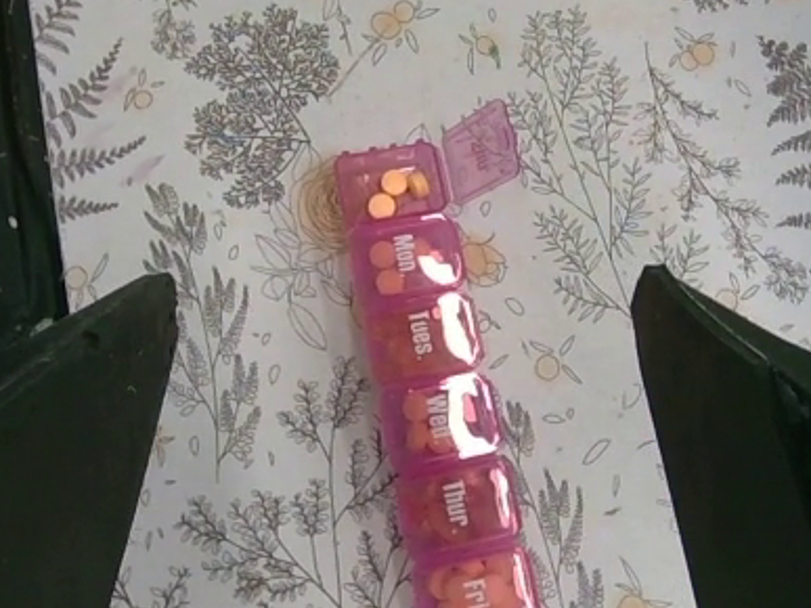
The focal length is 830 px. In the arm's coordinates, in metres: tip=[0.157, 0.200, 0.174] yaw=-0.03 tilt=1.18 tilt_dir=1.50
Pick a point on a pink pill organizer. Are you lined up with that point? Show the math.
Pink pill organizer: at (476, 588)
Going straight down, the gripper lands at: (372, 365)
Error right in the image ≈ 0.035 m
Error up in the image ≈ -0.070 m
Image right, in the arm's axes = (cos(yaw), sin(yaw)) = (cos(-0.03), sin(-0.03)) = (1.000, -0.030)
Image up, in the arm's axes = (-sin(yaw), cos(yaw)) = (0.030, 1.000)
Move = error right × image right + error up × image up = 0.035 × (1.000, -0.030) + (-0.070) × (0.030, 1.000) = (0.033, -0.071) m
New position = tip + move = (0.157, 0.200) + (0.033, -0.071) = (0.190, 0.129) m
Length of the move = √(0.033² + (-0.071)²) = 0.078 m
Lined up (within 0.02 m)? 0.078 ≥ 0.02, so no
